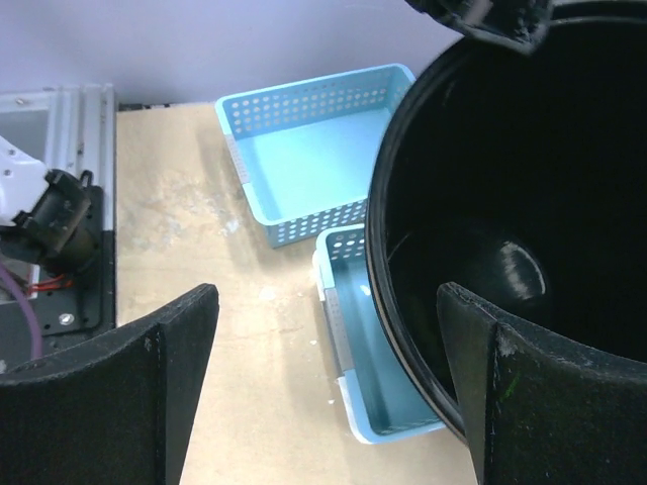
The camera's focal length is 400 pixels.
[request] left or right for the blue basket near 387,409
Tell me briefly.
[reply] right
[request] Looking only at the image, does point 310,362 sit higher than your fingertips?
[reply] No.
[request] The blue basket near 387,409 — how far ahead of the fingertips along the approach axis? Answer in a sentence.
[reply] The blue basket near 387,409 is 2.0 inches ahead.
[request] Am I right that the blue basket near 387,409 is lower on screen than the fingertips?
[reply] Yes.
